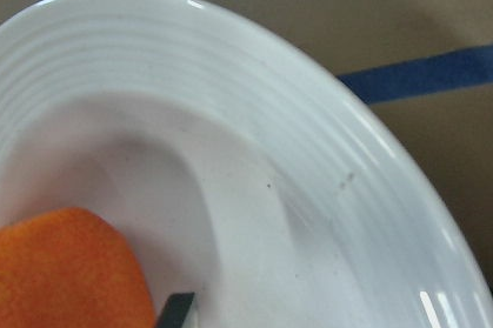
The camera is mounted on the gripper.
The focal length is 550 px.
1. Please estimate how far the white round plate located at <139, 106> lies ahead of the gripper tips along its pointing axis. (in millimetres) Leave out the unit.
10
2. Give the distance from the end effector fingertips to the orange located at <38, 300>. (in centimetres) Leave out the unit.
8.5
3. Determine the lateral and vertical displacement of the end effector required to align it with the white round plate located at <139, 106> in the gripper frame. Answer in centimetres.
left: 5.9, up: 5.9
